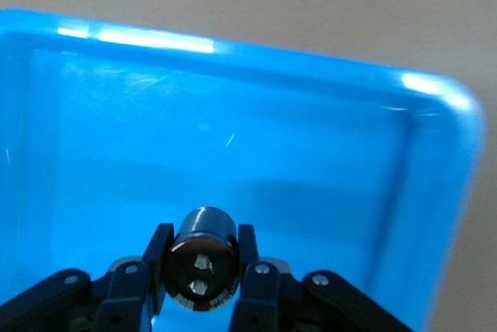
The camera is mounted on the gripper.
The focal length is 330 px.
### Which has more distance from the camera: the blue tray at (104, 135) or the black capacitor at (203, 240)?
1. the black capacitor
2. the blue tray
2.

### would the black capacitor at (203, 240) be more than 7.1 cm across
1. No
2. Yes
1.

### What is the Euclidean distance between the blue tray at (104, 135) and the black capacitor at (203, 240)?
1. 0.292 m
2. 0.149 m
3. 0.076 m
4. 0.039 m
2.

